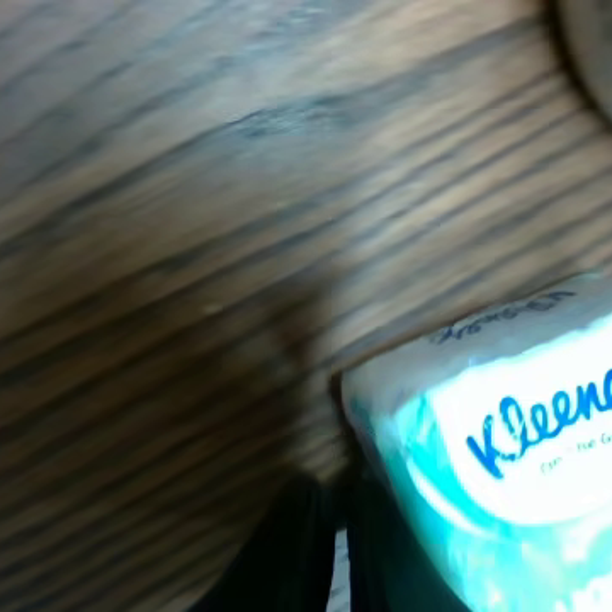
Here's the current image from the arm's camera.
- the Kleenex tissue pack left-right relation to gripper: Right.
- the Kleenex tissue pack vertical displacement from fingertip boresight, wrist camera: 2.5cm up.
